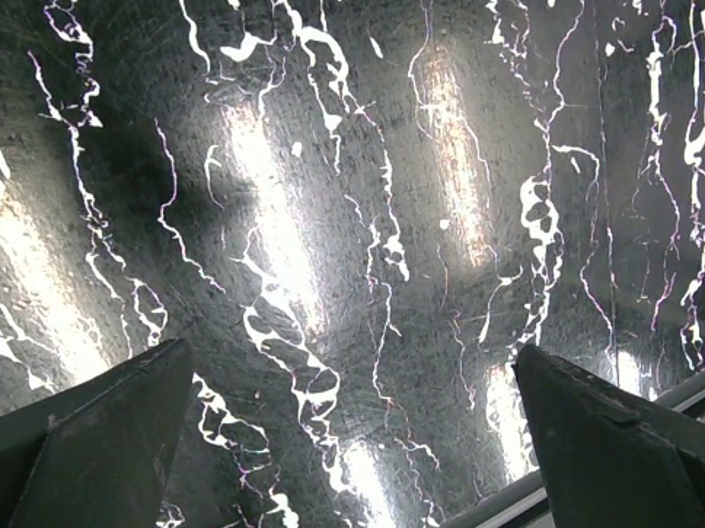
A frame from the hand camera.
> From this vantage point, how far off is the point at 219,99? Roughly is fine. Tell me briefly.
The distance from the camera to the point at 219,99 is 24 centimeters.
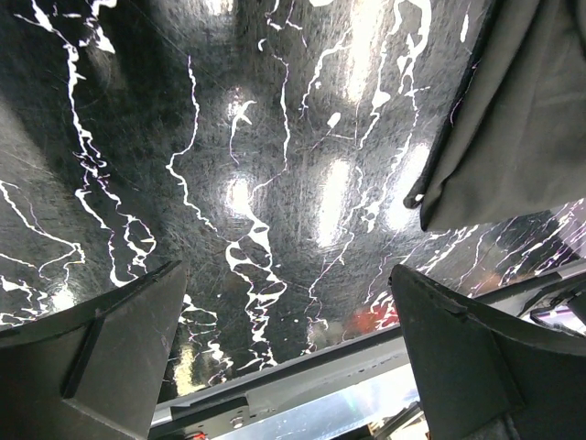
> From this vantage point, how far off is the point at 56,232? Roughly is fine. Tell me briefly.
The distance from the camera to the point at 56,232 is 14 centimeters.
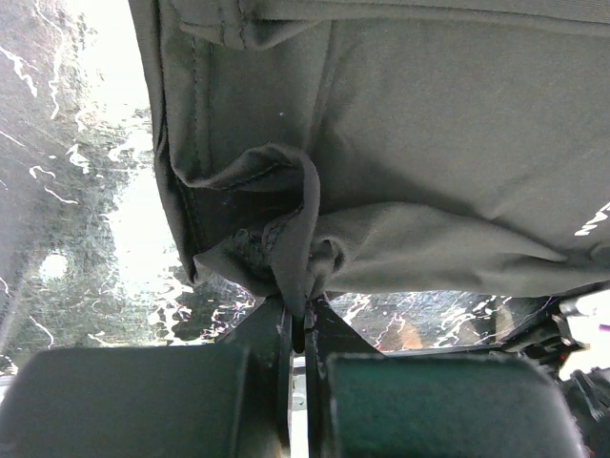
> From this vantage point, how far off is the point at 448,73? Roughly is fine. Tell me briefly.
The distance from the camera to the point at 448,73 is 15 centimeters.
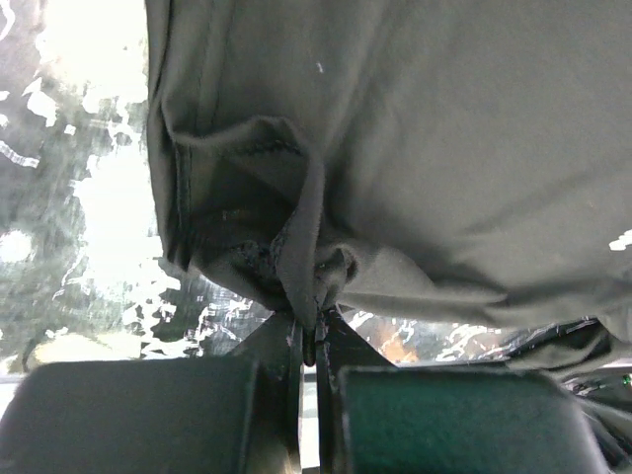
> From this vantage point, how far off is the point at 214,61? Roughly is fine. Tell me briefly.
The distance from the camera to the point at 214,61 is 11 centimeters.
